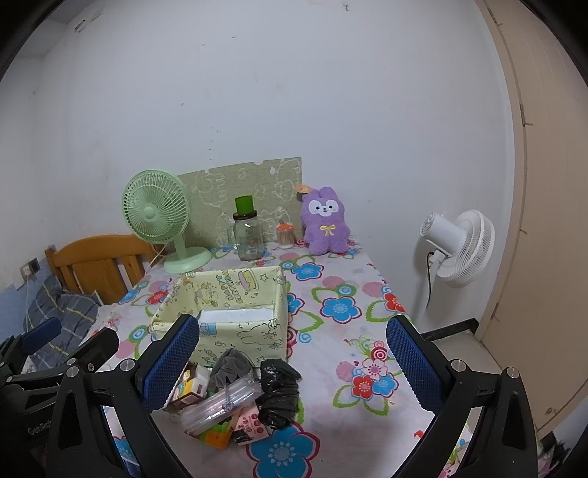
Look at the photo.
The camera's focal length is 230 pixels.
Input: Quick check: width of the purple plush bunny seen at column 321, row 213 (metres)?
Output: 0.120 metres
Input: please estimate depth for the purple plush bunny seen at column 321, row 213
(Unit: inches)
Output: Maybe 25.9 inches.
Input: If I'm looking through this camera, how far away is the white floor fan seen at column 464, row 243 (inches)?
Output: It's 23.3 inches away.
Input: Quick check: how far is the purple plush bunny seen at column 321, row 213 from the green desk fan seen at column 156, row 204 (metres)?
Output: Around 0.467 metres, point to point.
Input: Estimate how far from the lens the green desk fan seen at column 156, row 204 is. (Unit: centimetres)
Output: It's 50.5 centimetres away.
